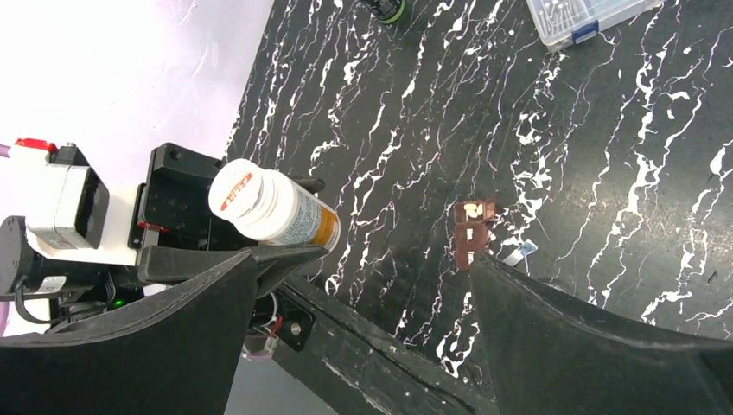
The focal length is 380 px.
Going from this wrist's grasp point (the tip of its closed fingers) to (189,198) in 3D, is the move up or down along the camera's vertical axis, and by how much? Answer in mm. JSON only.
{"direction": "up", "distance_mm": 29}

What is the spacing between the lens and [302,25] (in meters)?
0.706

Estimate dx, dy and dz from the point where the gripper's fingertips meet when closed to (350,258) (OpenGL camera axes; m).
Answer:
(-0.024, -0.054, -0.441)

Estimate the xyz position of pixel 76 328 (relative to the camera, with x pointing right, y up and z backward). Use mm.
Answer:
(-60, -24, -76)

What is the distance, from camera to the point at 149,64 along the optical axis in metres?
0.662

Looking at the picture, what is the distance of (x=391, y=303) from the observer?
54.3cm

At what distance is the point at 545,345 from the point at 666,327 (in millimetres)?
399

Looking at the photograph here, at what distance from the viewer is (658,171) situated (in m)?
0.391

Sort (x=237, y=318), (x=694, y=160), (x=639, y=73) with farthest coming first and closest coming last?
(x=639, y=73), (x=694, y=160), (x=237, y=318)

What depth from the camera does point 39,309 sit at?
1.117 feet

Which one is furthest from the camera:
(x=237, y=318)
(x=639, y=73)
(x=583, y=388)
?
(x=639, y=73)

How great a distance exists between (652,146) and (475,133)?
0.194 m

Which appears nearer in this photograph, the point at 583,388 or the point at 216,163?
the point at 583,388

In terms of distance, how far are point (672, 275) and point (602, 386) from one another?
412 mm

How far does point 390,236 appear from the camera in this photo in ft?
1.825

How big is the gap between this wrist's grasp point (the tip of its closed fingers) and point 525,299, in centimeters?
6.8

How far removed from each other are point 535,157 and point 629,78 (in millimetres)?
128

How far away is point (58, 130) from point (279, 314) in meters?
0.465

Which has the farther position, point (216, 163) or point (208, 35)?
point (208, 35)

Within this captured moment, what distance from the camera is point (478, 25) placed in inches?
20.34

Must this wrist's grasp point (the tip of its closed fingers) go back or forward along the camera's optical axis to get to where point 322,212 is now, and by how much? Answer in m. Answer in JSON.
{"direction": "forward", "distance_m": 0.138}

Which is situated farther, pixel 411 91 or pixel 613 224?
pixel 411 91

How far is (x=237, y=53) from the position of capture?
767mm

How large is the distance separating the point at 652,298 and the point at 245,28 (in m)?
0.809

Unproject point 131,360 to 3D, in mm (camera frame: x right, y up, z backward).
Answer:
(-45, -28, -70)

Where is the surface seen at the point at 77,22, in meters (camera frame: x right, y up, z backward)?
(-0.443, 0.288, -0.566)

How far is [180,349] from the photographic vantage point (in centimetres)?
8.8
